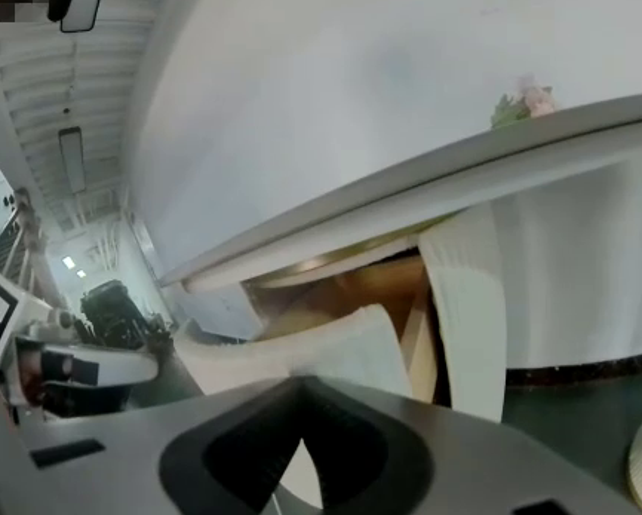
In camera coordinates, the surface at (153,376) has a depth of 155 millimetres.
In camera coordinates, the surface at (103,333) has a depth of 1790 millimetres.
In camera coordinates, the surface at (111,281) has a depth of 2024 millimetres.
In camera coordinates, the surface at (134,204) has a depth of 2287 millimetres.
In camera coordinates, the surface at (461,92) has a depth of 437 millimetres.
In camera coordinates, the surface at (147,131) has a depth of 1420 millimetres.
